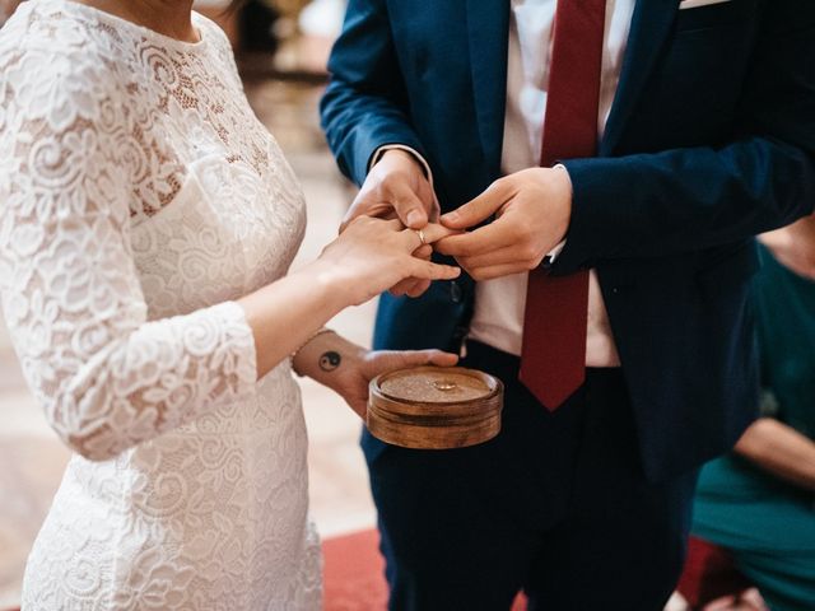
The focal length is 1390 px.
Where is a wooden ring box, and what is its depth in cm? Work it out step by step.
Position in the image: (434, 407)
Edge pixels: (368, 409), (502, 406)
Apparent size = sqrt((502 - 368)^2 + (409 - 406)^2) = 134 px
Physical size: about 11.5 cm
Depth = focal length * physical size / apparent size = 1390 * 11.5 / 134 = 119.3 cm
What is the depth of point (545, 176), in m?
1.238
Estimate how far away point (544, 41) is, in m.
1.303
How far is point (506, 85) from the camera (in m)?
1.306
